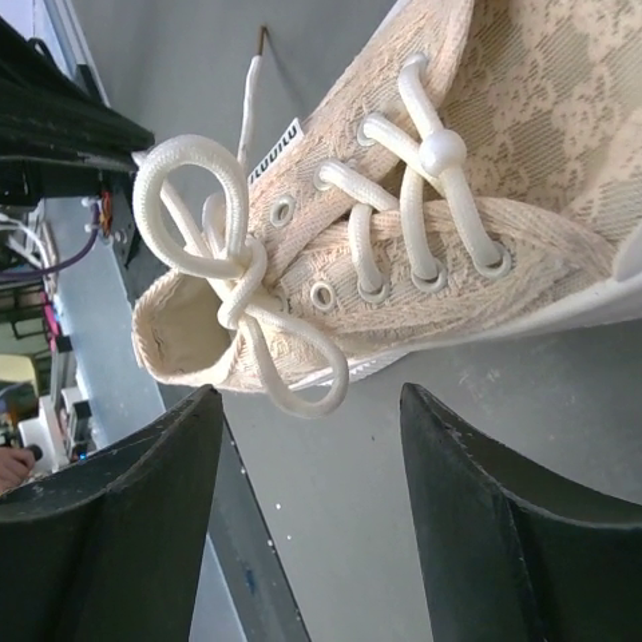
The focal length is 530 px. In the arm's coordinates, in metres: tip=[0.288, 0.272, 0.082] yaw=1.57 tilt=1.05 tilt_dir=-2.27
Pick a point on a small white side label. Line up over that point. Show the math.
Small white side label: at (292, 137)
Going straight down, the gripper lands at: (331, 390)
Error right in the image ~ -0.020 m
Error up in the image ~ 0.071 m
Image right, in the arm's axes = (cos(yaw), sin(yaw)) = (cos(1.57), sin(1.57)) = (0.001, 1.000)
Image up, in the arm's axes = (-sin(yaw), cos(yaw)) = (-1.000, 0.001)
Move = error right * image right + error up * image up = -0.020 * (0.001, 1.000) + 0.071 * (-1.000, 0.001) = (-0.071, -0.020) m
Goal = tip + move = (0.288, 0.272) + (-0.071, -0.020) = (0.217, 0.252) m
Length of the move = sqrt((-0.071)**2 + (-0.020)**2) = 0.074 m
Lined up before moving (within 0.02 m)? 0.074 >= 0.02, so no
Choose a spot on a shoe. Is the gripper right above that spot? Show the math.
Shoe: at (518, 167)
Going straight down, the gripper lands at: (331, 390)
Error right in the image ~ 0.039 m
Error up in the image ~ 0.062 m
Image right, in the arm's axes = (cos(yaw), sin(yaw)) = (cos(1.57), sin(1.57)) = (0.001, 1.000)
Image up, in the arm's axes = (-sin(yaw), cos(yaw)) = (-1.000, 0.001)
Move = error right * image right + error up * image up = 0.039 * (0.001, 1.000) + 0.062 * (-1.000, 0.001) = (-0.062, 0.039) m
Goal = tip + move = (0.288, 0.272) + (-0.062, 0.039) = (0.226, 0.311) m
Length of the move = sqrt((-0.062)**2 + 0.039**2) = 0.073 m
Lined up (within 0.02 m)? 0.073 >= 0.02, so no
